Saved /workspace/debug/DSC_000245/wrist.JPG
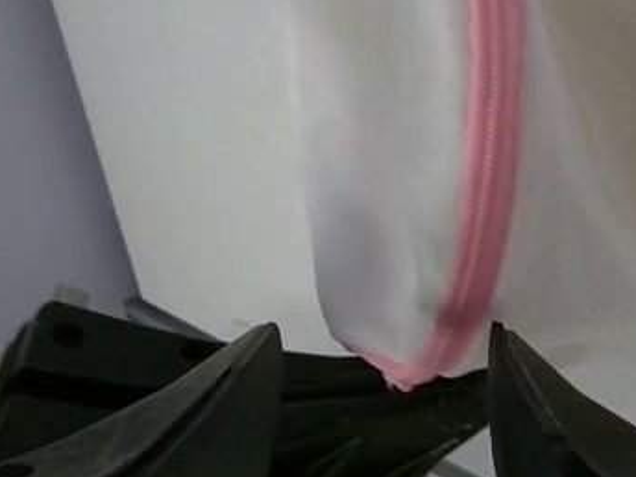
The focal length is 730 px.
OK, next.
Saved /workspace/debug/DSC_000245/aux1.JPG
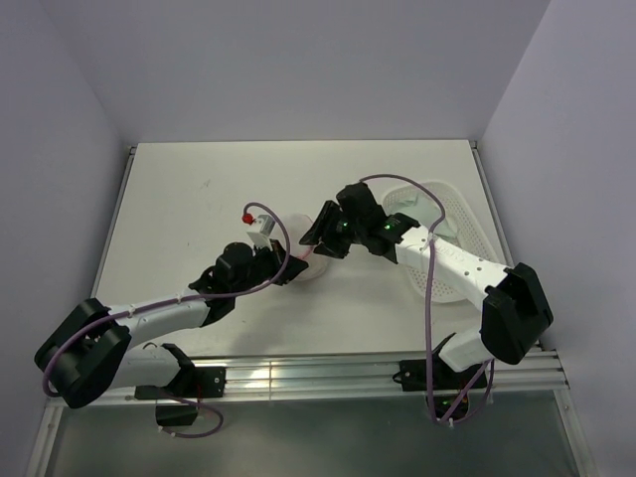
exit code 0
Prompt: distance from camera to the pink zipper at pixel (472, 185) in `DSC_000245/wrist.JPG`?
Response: Approximately 5.3 inches.

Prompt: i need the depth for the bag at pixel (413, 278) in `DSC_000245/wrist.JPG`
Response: Approximately 6.1 inches.

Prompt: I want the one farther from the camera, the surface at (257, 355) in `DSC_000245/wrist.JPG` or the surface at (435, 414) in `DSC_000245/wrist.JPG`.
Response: The surface at (435, 414) in `DSC_000245/wrist.JPG`.

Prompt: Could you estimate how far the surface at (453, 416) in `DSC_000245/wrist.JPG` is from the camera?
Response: Approximately 7.0 inches.

